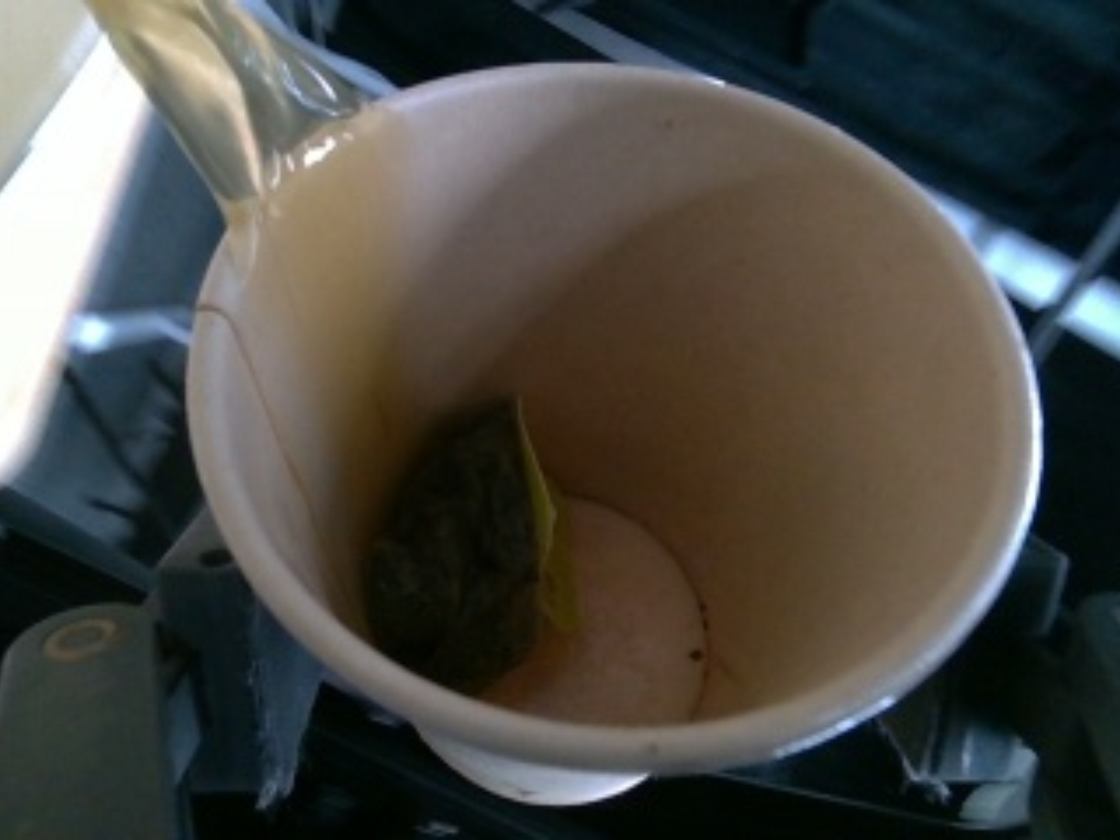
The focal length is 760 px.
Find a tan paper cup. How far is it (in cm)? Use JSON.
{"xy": [593, 239], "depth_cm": 10.0}
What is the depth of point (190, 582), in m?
0.068
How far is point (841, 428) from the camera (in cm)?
8.9
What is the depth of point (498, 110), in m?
0.084
